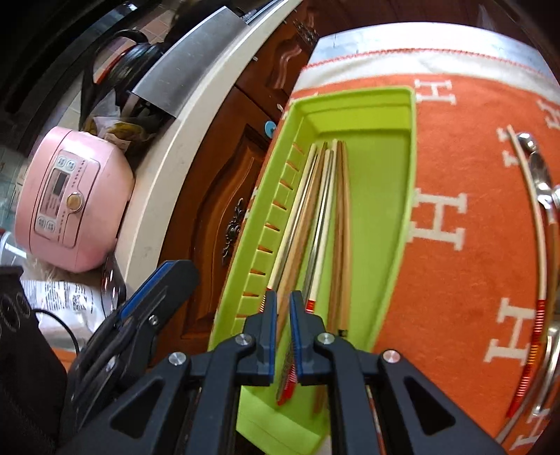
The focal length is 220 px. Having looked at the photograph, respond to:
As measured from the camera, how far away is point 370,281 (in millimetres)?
145

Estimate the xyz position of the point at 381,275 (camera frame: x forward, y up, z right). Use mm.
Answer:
(141, -25, 73)

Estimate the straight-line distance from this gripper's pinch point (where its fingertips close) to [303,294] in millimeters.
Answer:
44

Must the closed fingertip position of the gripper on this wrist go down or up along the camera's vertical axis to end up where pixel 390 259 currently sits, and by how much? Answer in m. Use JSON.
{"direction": "up", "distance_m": 0.023}

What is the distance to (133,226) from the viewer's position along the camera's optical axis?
221 mm

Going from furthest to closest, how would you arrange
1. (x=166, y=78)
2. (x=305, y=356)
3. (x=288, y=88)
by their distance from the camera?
(x=288, y=88)
(x=166, y=78)
(x=305, y=356)

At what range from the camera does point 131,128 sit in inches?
10.45

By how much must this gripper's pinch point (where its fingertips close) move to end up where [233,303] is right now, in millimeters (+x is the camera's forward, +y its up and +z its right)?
(38, -14, -40)

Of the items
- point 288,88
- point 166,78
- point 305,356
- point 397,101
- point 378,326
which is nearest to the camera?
point 305,356

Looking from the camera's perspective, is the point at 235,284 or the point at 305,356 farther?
the point at 235,284

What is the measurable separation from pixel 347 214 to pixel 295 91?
0.224 metres

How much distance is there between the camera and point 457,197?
0.388 ft

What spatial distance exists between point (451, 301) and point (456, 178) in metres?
0.094

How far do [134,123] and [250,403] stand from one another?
435 mm

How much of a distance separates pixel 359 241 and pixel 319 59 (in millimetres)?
329

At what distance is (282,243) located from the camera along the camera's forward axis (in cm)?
19.2

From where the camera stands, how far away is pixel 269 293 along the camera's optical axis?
11.7 centimetres

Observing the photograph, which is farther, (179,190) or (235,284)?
(179,190)

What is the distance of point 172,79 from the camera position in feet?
0.774

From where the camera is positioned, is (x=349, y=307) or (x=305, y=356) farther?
(x=349, y=307)

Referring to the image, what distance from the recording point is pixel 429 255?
12.4 cm

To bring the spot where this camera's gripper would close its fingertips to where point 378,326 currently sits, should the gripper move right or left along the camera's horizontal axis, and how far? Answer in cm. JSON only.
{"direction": "right", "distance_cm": 4.8}

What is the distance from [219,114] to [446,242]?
1.099ft

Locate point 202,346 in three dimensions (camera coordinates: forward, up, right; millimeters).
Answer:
(317, -180, -134)

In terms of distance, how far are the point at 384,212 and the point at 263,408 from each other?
0.661 ft

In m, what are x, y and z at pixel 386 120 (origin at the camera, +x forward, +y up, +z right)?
(0.153, 0.108, 0.095)

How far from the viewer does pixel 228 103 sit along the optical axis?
291 mm
